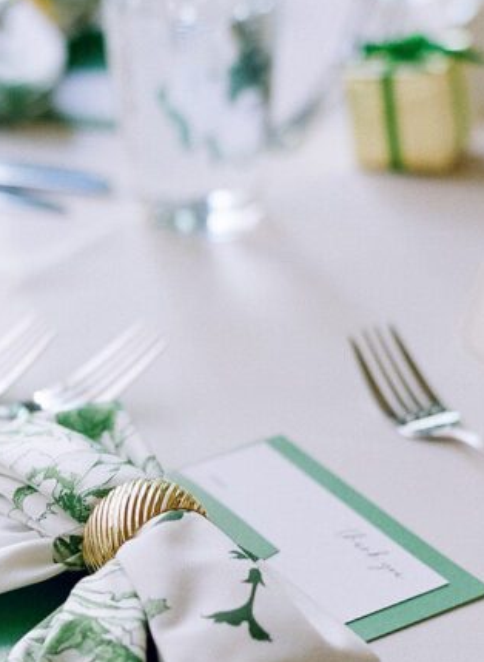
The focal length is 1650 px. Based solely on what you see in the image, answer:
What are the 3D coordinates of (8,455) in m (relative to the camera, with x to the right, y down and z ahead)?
(-0.11, 0.06, 0.77)

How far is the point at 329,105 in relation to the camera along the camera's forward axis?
1329mm

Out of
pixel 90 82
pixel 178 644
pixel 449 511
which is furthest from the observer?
pixel 90 82

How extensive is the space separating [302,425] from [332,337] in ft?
0.35

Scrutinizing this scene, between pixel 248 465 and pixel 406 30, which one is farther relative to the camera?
pixel 406 30

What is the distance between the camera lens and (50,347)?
3.24 ft

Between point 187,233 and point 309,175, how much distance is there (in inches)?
5.0

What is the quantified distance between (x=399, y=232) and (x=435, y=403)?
24cm

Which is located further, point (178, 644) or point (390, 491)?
point (390, 491)

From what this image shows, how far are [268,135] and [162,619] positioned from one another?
21.4 inches

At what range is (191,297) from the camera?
1.05m

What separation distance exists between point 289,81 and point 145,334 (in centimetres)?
43

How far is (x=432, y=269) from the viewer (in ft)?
3.54

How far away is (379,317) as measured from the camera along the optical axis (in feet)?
3.35

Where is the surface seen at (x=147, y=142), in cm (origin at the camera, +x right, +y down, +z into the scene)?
(-6, -13, 113)

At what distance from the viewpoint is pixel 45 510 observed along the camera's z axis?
0.75 m

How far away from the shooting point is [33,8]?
1361 millimetres

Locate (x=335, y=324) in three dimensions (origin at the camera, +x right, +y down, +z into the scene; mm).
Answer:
(56, -3, 1012)

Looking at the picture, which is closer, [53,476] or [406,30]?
[53,476]

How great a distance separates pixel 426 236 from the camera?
1121 millimetres

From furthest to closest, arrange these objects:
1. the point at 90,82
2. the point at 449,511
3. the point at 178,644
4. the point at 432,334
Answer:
the point at 90,82, the point at 432,334, the point at 449,511, the point at 178,644

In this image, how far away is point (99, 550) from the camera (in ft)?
2.39

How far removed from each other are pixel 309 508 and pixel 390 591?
80mm
